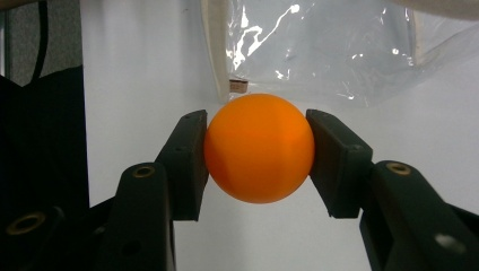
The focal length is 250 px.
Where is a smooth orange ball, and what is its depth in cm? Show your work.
Position in the image: (258, 139)
Endpoints: (205, 148), (313, 148)
Span in the image = 313 - 205 = 108 px
Real span ≈ 4.2 cm
Distance from the camera = focal length · real span / span in the image = 250 · 4.2 / 108 = 9.7 cm
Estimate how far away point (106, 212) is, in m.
0.072
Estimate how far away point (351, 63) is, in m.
0.276
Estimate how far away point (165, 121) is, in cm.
28.2
